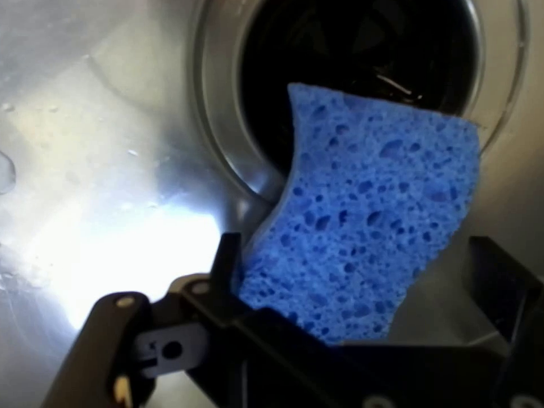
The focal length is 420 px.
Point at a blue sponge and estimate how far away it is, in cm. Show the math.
Position in the image: (370, 211)
Edges: (280, 200), (446, 244)
Apparent size = √((446 − 280)² + (244 − 200)²) = 172 px
Real size ≈ 6.3 cm
Depth = focal length × real size / apparent size = 420 × 6.3 / 172 = 15.4 cm
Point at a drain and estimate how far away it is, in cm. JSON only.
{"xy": [375, 49], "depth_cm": 17.4}
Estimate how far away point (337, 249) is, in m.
0.151
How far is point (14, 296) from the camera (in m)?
0.170
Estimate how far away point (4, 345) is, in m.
0.180
